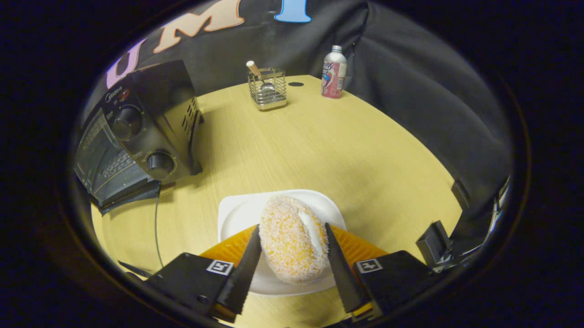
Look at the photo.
Depth estimate for point (390,221), please. Roughly is fine. -> 16 centimetres
Any idea how far point (355,212) is from point (396,75)? Roughly is fine. -> 72 centimetres
Camera-wise, point (396,75) or point (373,86), which is closer? -> point (396,75)
How far does the camera sit from point (355,212)? Roughly is fine. -> 17 centimetres
quick check: point (342,154) or point (242,116) closer to cam? -> point (342,154)
From where this photo was taken, how far away is point (206,244)? Roughly is fine. -> 13 centimetres
